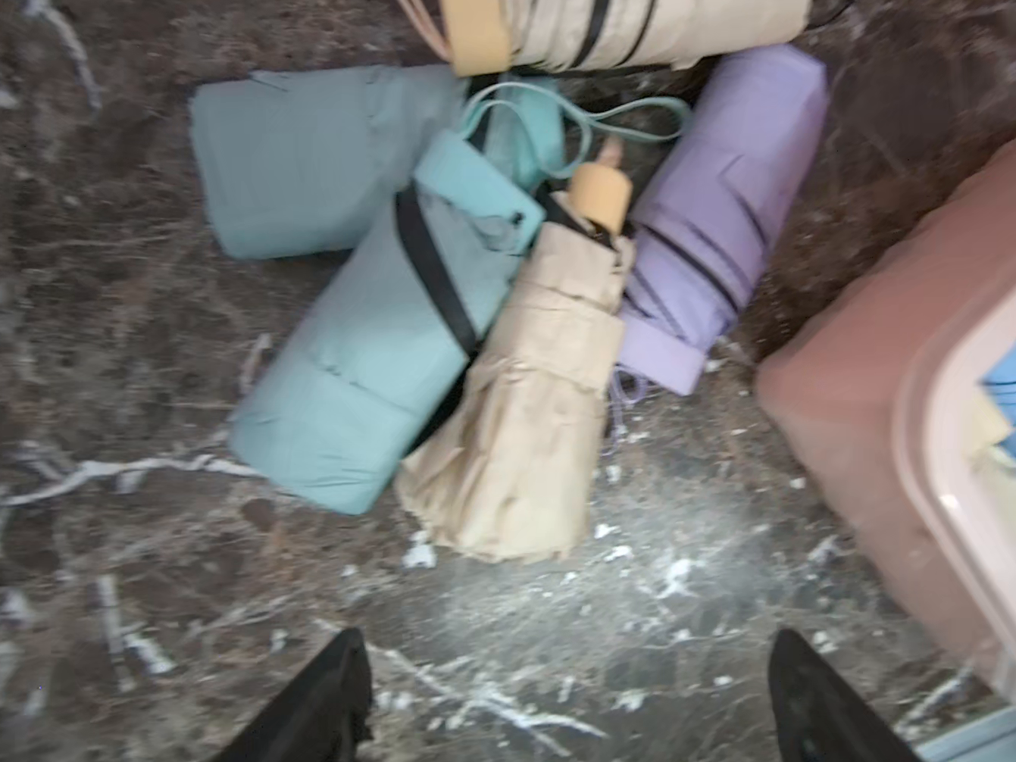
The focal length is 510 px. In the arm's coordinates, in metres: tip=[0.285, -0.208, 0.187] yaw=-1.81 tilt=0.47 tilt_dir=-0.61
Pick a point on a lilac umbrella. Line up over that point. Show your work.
Lilac umbrella: pixel (713, 207)
Where the gripper would land: (517, 492)
Gap right in the image ≈ 0.093 m
Gap up in the image ≈ 0.115 m
Image right, in the arm's axes = (cos(yaw), sin(yaw)) = (cos(-1.81), sin(-1.81)) = (-0.237, -0.972)
Image up, in the arm's axes = (-sin(yaw), cos(yaw)) = (0.972, -0.237)
Move = gap right × image right + gap up × image up = 0.093 × (-0.237, -0.972) + 0.115 × (0.972, -0.237) = (0.090, -0.118) m
Target = tip + move = (0.285, -0.208) + (0.090, -0.118) = (0.375, -0.326) m
Length of the move = √(0.090² + (-0.118)²) = 0.148 m
Lined up before the move (within 0.02 m)? 0.148 ≥ 0.02, so no
